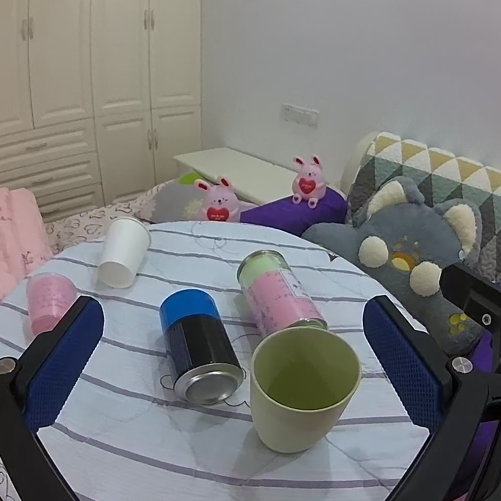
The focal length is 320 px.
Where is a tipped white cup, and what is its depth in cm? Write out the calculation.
Location: (123, 247)
Endpoints: (103, 245), (143, 261)
Apparent size = √((143 - 103)² + (261 - 245)²) = 43 px
True size ≈ 6.0 cm
Distance from the camera = focal length · true size / apparent size = 320 · 6.0 / 43 = 44.7 cm
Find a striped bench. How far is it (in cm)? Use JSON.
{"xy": [186, 458], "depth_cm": 19.9}
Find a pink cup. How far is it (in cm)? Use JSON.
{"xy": [50, 298], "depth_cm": 30.2}
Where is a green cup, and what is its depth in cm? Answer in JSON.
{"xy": [304, 388], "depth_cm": 23.6}
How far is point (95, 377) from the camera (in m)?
0.269
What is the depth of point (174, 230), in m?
0.557
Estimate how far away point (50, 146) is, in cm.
166.5
